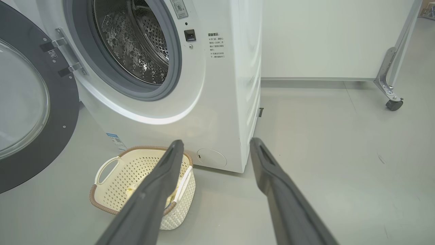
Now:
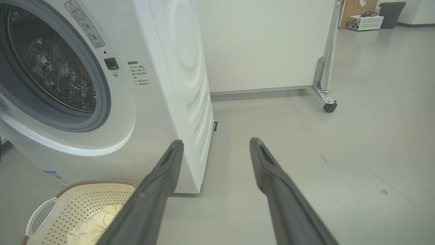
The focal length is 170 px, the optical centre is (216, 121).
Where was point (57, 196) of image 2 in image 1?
[119, 156]
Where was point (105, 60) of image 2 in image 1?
[185, 31]
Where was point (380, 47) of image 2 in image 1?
out of view
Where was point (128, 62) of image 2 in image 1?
[209, 34]
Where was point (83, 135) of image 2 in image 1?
[147, 104]
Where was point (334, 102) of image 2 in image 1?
[400, 99]
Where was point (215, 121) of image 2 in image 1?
[261, 107]
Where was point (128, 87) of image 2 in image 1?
[200, 60]
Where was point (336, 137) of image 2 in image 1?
[399, 139]
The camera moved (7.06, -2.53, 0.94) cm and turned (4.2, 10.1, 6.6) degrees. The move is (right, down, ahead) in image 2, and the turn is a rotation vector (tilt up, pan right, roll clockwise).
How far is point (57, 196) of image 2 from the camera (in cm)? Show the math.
In image 1: (119, 156)
Lens distortion: too large to triangulate
Estimated depth ≈ 48.3 cm
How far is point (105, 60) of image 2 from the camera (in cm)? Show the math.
In image 1: (185, 31)
Lens distortion: small
Without the rotation = (185, 31) rotated by (-4.2, -10.1, -6.6) degrees = (145, 48)
Parallax in x = 145 - 105 = 40 px
Pixels from centre = 145 - 216 = -71 px
Depth = (focal length × move right - pixels from centre × move ahead) / parallax = (170 × 7.06 - (-71) × 0.94) / 40 = (1200.2 - (-66.74)) / 40 = 1266.94 / 40 = 31.7 cm
